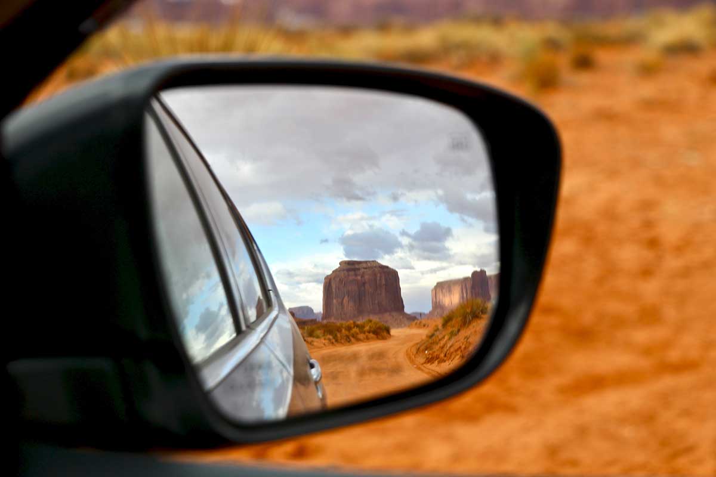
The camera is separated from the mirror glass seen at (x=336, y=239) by 46.0 cm.
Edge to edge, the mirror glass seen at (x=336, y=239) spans 14.7 cm.
